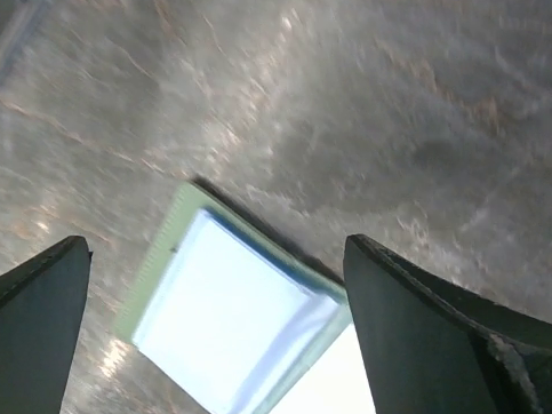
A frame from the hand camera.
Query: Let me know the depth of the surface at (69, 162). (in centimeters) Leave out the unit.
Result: 23.9
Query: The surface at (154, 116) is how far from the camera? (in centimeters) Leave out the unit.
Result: 21.2
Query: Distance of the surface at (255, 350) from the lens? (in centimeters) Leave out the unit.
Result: 23.1
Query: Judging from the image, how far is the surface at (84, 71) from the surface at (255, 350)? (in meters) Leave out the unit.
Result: 0.152
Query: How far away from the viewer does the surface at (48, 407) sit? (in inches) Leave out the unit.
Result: 4.4
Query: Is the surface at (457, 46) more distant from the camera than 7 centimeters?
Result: yes
